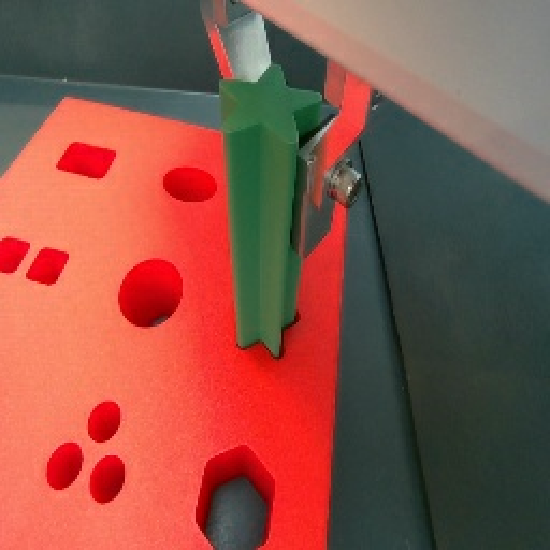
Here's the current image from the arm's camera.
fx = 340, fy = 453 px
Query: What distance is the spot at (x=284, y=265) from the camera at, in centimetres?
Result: 14.3
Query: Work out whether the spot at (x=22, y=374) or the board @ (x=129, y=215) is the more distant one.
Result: board @ (x=129, y=215)
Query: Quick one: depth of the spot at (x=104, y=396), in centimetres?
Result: 16.2
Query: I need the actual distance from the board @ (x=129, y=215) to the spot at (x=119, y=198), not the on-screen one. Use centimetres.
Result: 1.5
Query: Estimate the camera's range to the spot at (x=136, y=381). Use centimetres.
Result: 16.7
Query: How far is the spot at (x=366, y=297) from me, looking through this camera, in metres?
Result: 0.259
